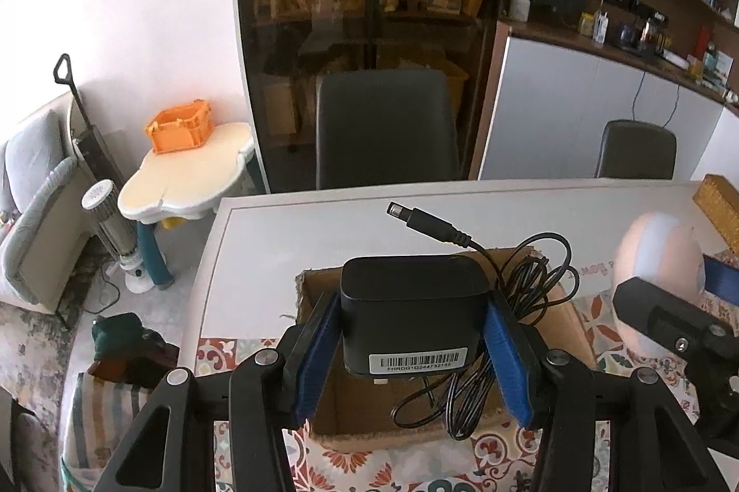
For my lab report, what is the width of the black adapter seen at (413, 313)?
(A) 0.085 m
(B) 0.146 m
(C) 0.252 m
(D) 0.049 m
D
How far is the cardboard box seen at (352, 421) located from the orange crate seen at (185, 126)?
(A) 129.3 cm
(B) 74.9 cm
A
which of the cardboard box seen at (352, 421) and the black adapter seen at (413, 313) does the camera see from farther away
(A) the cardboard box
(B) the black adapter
A
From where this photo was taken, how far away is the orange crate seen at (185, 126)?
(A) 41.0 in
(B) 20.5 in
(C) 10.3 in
A
